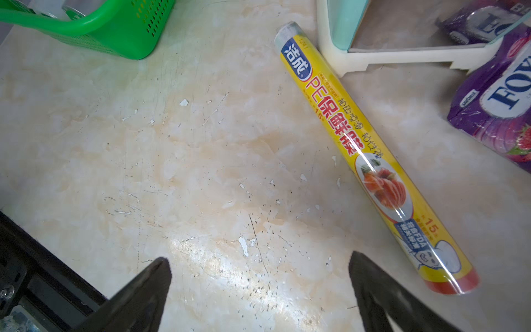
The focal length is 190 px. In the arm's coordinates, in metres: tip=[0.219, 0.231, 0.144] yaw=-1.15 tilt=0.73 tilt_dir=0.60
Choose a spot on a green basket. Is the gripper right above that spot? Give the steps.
Green basket: pixel (120, 30)
Spot straight below the gripper: (278, 234)
Gap right in the image ≈ -0.192 m
Gap up in the image ≈ 0.235 m
Image right, in the arm's axes = (cos(yaw), sin(yaw)) = (cos(-1.15), sin(-1.15)) = (0.408, -0.913)
Image up, in the arm's axes = (-sin(yaw), cos(yaw)) = (0.913, 0.408)
Move = gap right * image right + gap up * image up = -0.192 * (0.408, -0.913) + 0.235 * (0.913, 0.408) = (0.136, 0.271) m
Goal = tip + move = (0.219, 0.231) + (0.136, 0.271) = (0.355, 0.502) m
Distance to move = sqrt(0.136^2 + 0.271^2) = 0.303 m
Lined up (within 0.02 m)? 0.303 >= 0.02, so no
